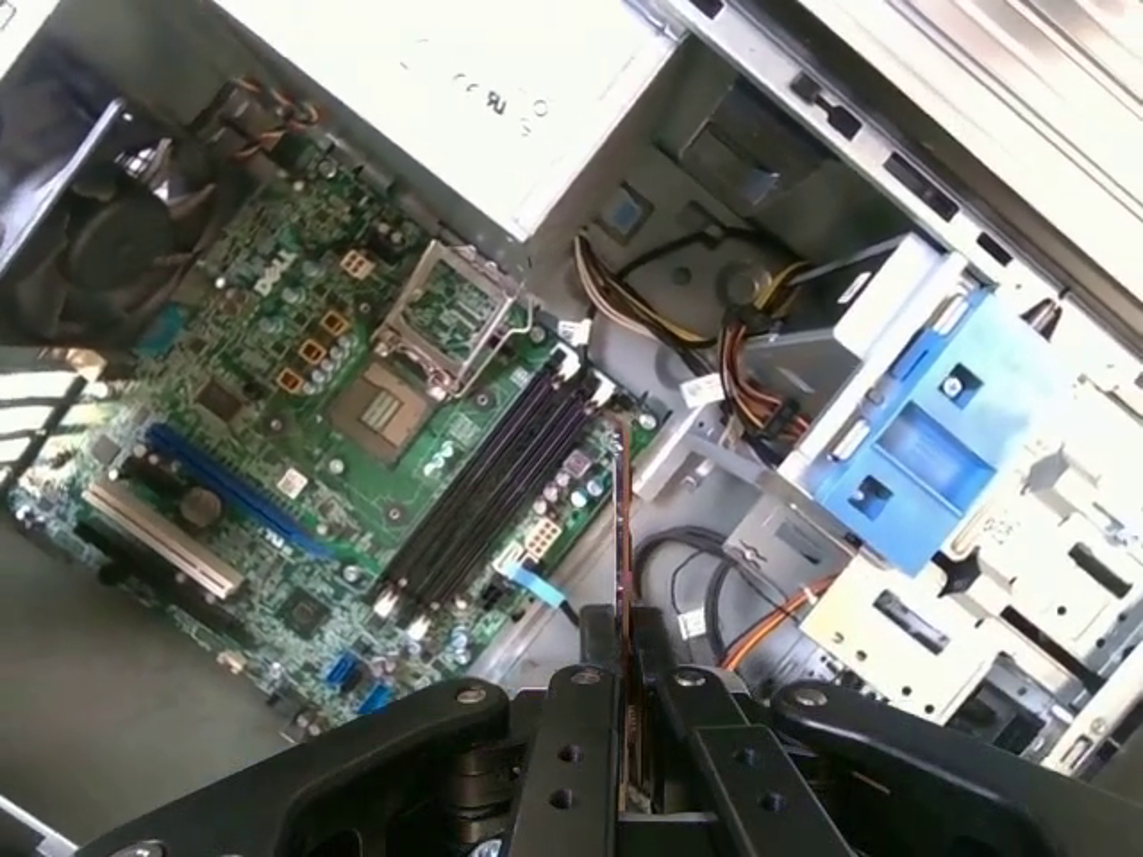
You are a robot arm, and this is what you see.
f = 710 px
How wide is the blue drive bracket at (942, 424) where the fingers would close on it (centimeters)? It's about 4.5 centimeters across.
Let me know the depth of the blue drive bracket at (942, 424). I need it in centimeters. About 21.2 centimeters from the camera.
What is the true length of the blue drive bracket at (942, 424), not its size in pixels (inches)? 3.2 inches, roughly.
